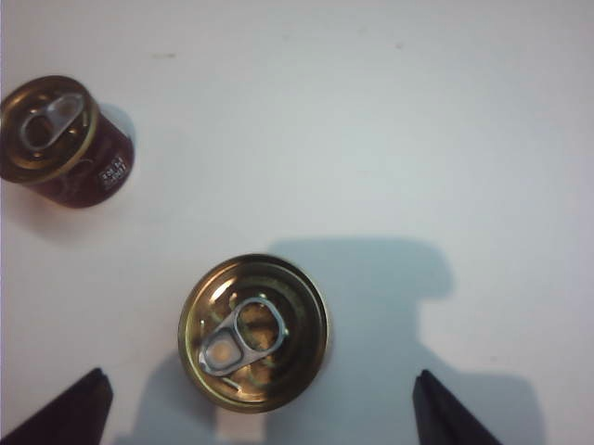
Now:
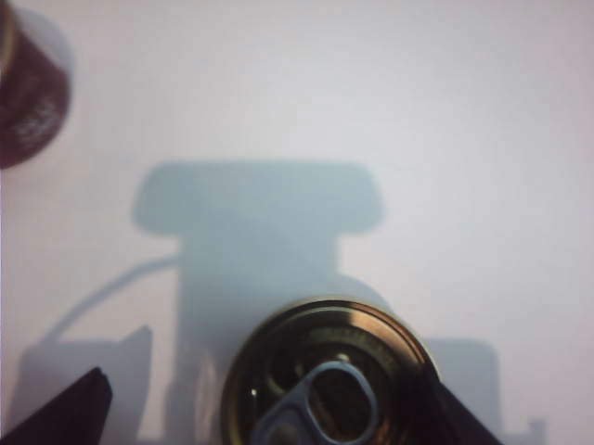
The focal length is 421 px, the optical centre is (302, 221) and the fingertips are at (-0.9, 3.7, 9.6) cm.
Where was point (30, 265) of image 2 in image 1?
[110, 266]
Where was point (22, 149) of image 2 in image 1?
[104, 190]
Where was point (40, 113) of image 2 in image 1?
[115, 164]
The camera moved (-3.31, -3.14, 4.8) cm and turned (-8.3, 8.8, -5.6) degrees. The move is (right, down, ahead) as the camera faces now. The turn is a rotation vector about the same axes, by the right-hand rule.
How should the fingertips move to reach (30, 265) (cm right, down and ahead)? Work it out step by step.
Match in image 1: (110, 266)
Lens distortion: small
Corrected for the turn = (110, 266) rotated by (8.3, -8.8, 5.6) degrees = (25, 182)
Parallax in y = 182 - 265 = -83 px
Pixels from centre = 182 - 221 = -39 px
Depth = (focal length × move down - pixels from centre × move ahead) / parallax = (421 × (-3.14) - (-39) × 4.8) / (-83) = (-1321.94 - (-187.2)) / (-83) = -1134.74 / (-83) = 13.7 cm
Right of the camera = (x - centre x) × depth / focal length = (30 - 302) × 13.7 / 421 = -8.9 cm
Down from the camera = (y - centre y) × depth / focal length = (265 - 221) × 13.7 / 421 = 1.4 cm
From the fingertips = (right, down, depth) - fingertips = (-8.9, 1.4, 13.7) - (-0.9, 3.7, 9.6) = (-8.0, -2.3, 4.1) cm
Would the fingertips close on that exact spot? no
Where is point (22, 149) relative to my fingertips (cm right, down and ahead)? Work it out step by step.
Match in image 1: (104, 190)
Lens distortion: small
Corrected for the turn = (104, 190) rotated by (8.3, -8.8, 5.6) degrees = (19, 97)
Parallax in y = 97 - 149 = -52 px
Pixels from centre = 97 - 221 = -124 px
Depth = (focal length × move down - pixels from centre × move ahead) / parallax = (421 × (-3.14) - (-124) × 4.8) / (-52) = (-1321.94 - (-595.2)) / (-52) = -726.74 / (-52) = 14.0 cm
Right of the camera = (x - centre x) × depth / focal length = (22 - 302) × 14.0 / 421 = -9.3 cm
Down from the camera = (y - centre y) × depth / focal length = (149 - 221) × 14.0 / 421 = -2.4 cm
From the fingertips = (right, down, depth) - fingertips = (-9.3, -2.4, 14.0) - (-0.9, 3.7, 9.6) = (-8.4, -6.1, 4.4) cm
Would the fingertips close on that exact spot? no
